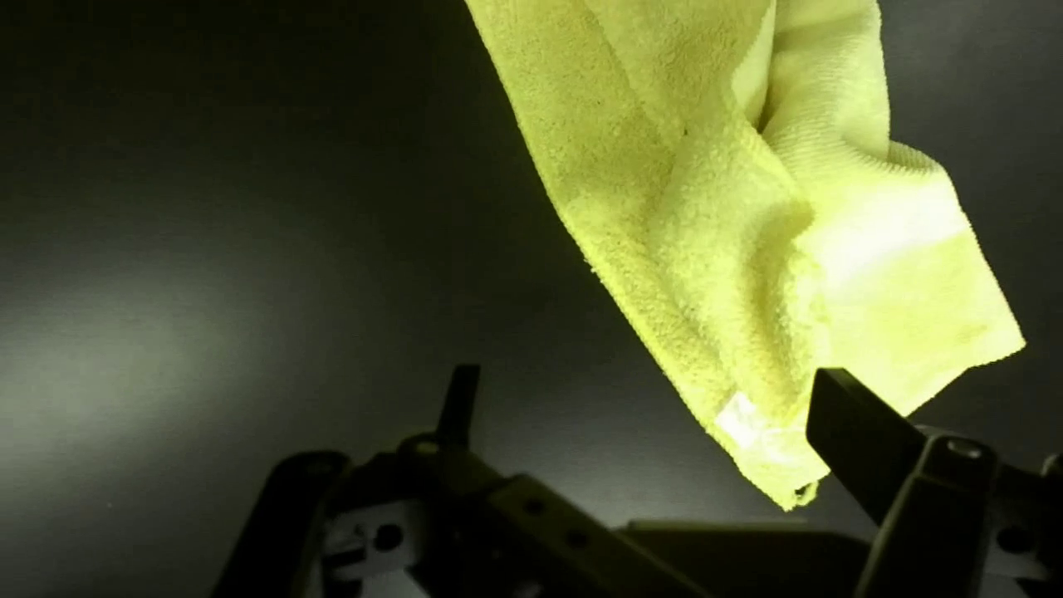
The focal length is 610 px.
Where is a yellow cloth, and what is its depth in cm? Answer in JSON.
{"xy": [769, 229], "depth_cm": 20.9}
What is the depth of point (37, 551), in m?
0.26
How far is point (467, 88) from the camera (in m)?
0.25
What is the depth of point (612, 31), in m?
0.24
